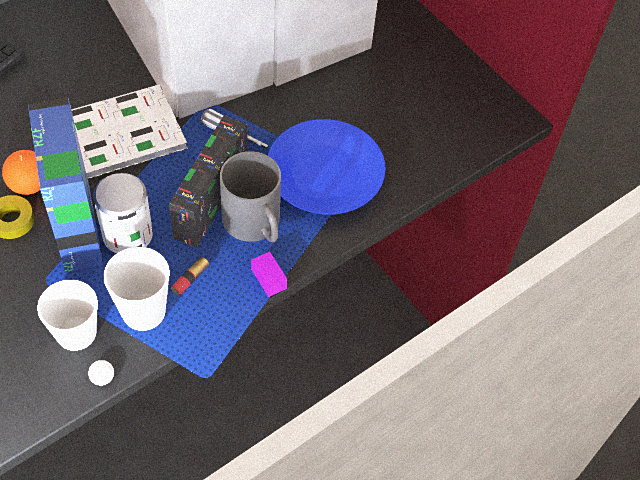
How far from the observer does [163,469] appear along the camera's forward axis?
2228 millimetres

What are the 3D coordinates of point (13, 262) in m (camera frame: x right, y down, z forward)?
(-0.447, 0.033, 1.481)

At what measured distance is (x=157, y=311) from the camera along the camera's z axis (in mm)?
1392

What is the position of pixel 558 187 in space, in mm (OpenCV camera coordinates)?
(636, -140, 2706)

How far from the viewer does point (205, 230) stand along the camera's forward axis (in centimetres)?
151.7

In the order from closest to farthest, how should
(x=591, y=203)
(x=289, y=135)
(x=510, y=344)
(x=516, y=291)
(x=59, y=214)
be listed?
1. (x=516, y=291)
2. (x=510, y=344)
3. (x=59, y=214)
4. (x=289, y=135)
5. (x=591, y=203)

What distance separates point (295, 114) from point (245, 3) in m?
0.223

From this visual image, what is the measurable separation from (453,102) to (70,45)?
2.143 feet

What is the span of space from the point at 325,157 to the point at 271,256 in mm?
219

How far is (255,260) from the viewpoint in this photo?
57.88 inches

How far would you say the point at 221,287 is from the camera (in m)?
1.474

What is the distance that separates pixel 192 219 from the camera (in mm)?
1447

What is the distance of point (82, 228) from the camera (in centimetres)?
139.5

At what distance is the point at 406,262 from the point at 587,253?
1513mm

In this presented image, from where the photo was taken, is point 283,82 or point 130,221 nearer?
point 130,221

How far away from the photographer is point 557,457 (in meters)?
1.787

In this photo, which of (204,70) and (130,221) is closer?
(130,221)
